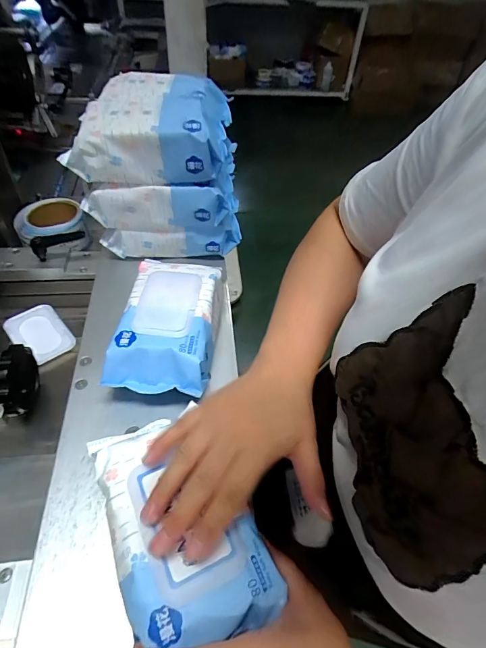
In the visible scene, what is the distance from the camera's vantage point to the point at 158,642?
228 millimetres

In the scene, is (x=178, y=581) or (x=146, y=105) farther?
(x=146, y=105)

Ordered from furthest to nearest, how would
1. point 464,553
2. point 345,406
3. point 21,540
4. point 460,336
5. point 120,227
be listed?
point 120,227 → point 21,540 → point 345,406 → point 460,336 → point 464,553

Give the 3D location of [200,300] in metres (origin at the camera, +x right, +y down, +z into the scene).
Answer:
(-0.046, -0.025, 0.412)

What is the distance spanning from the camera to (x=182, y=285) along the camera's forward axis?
423 mm

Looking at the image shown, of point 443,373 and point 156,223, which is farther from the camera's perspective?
point 156,223

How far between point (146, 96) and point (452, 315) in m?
0.45

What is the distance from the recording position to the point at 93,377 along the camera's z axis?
1.354ft

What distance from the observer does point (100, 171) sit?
431mm

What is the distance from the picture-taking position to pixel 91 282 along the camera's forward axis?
1.781 ft

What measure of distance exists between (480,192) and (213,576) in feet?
0.95

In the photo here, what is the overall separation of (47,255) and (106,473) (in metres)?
0.36

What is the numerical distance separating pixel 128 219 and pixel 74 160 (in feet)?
0.29

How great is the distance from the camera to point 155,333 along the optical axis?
37.3cm

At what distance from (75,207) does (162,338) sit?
0.37 meters

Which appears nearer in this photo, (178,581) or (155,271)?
(178,581)

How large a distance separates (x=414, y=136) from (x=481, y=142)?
79 millimetres

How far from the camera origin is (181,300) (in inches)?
15.96

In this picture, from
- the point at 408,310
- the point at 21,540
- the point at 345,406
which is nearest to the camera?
the point at 408,310

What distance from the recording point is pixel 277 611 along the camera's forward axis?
250 mm

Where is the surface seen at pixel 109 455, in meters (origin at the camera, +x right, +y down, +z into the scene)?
(-0.106, 0.105, 0.302)

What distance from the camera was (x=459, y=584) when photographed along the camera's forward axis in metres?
0.18

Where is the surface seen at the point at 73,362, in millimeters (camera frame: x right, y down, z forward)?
(-221, 50, 491)
